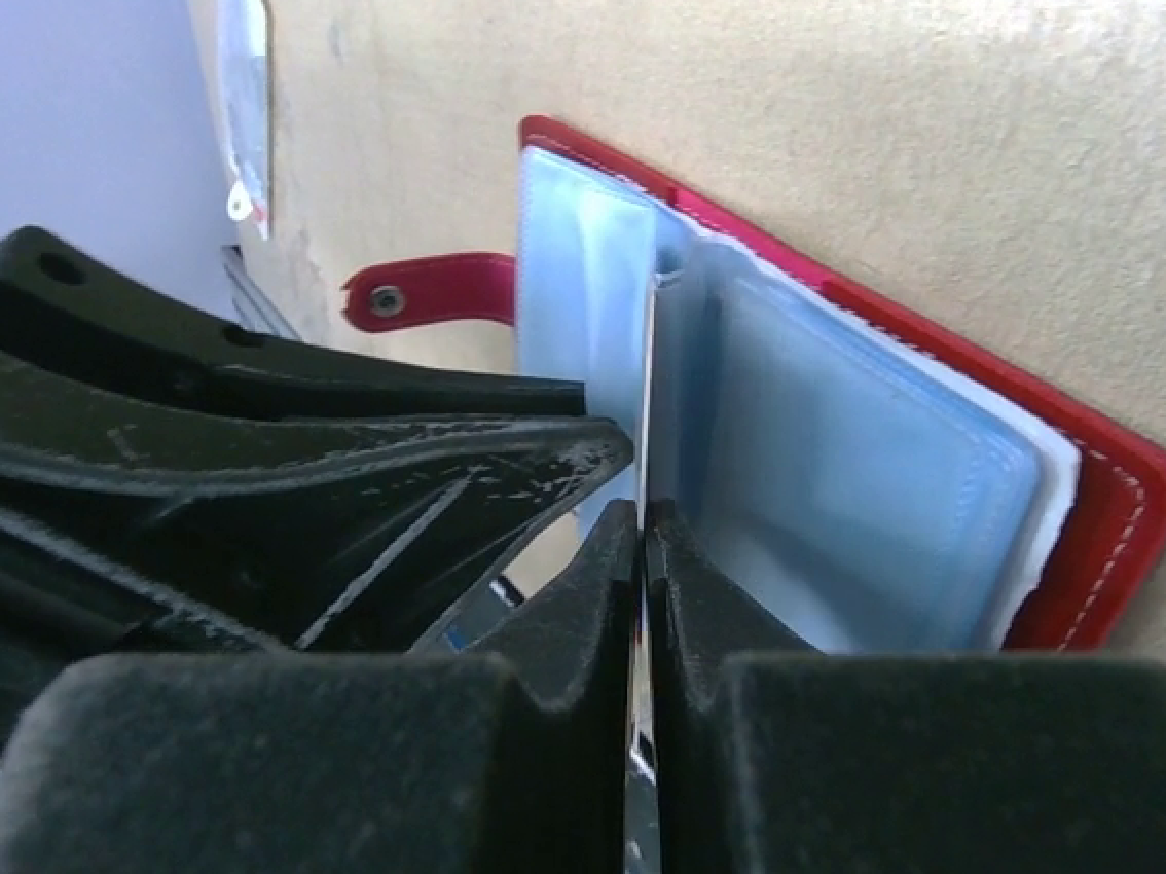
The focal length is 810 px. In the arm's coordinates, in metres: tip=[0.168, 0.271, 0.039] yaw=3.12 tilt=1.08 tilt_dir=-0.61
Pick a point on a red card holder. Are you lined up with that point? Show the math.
Red card holder: pixel (1134, 494)
Where the gripper would land if lowered straight down: (728, 487)
Offset right in the picture: about 0.071 m
Offset up in the picture: about 0.028 m
Picture right, in the arm's axes = (cos(yaw), sin(yaw)) = (cos(3.12), sin(3.12)) = (-1.000, 0.022)
Picture up, in the arm's axes = (-sin(yaw), cos(yaw)) = (-0.022, -1.000)
Move = offset right * picture right + offset up * picture up = 0.071 * (-1.000, 0.022) + 0.028 * (-0.022, -1.000) = (-0.072, -0.026) m
New position = tip + move = (0.168, 0.271) + (-0.072, -0.026) = (0.096, 0.245) m
Distance to move = sqrt((-0.072)^2 + (-0.026)^2) = 0.077 m
Lined up (within 0.02 m)? 0.077 >= 0.02, so no
